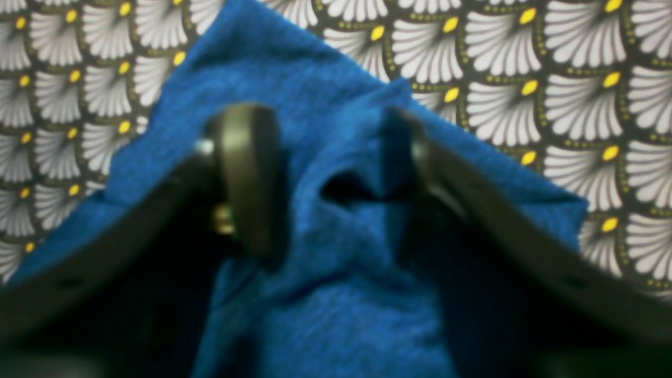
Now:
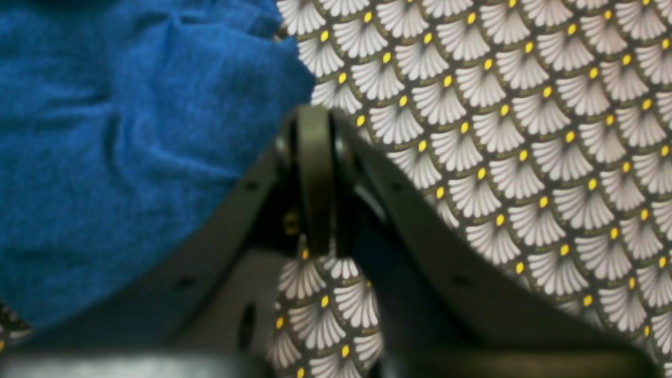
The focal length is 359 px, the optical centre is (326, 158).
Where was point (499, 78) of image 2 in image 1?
out of view
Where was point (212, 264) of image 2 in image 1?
on the gripper
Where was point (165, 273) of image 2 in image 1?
on the gripper
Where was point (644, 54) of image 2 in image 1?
out of view
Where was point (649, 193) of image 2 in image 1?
out of view
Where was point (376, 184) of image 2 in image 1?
on the gripper
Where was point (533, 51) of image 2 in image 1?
out of view
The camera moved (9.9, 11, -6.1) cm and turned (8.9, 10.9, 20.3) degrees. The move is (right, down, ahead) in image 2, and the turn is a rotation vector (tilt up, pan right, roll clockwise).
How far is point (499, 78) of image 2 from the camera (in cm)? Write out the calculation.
In image 1: out of view, so can't triangulate
Depth by eye ≈ 20.5 cm
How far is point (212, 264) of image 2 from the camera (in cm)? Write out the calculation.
In image 1: it moves with the camera, so can't triangulate
Depth by eye ≈ 6.2 cm
